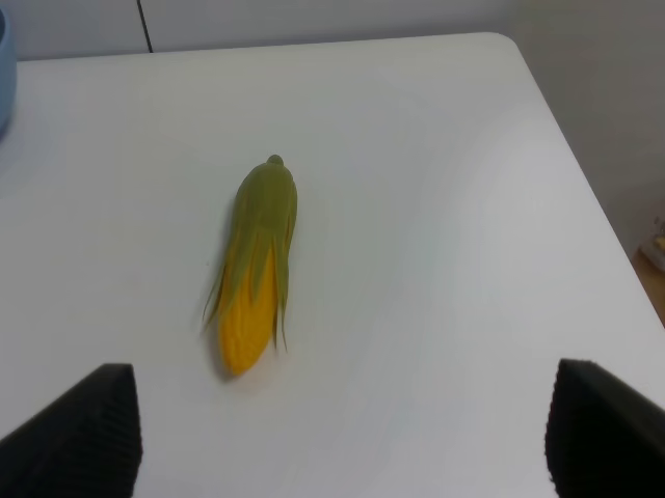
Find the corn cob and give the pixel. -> [255, 265]
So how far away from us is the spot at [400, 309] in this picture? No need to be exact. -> 46 cm
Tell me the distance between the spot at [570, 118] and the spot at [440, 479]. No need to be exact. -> 61 cm
